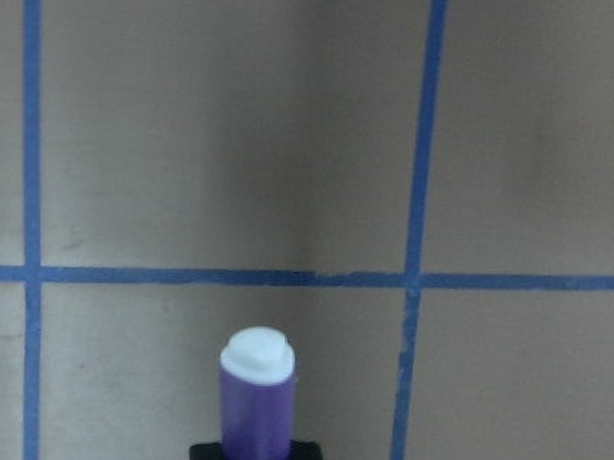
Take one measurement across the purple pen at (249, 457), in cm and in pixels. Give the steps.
Physical span ≈ 1.4 cm
Opposite edges: (225, 457), (288, 457)
Span in pixels = 288 − 225 = 63 px
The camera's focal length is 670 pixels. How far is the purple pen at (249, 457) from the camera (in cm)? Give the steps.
Distance = focal length × physical span ÷ span in pixels = 670 × 1.4 ÷ 63 = 14.9 cm
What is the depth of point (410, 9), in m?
0.399
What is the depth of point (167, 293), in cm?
42.6
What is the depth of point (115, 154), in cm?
40.6
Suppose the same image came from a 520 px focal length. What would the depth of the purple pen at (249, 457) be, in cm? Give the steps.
Distance = focal length × physical span ÷ span in pixels = 520 × 1.4 ÷ 63 = 11.6 cm
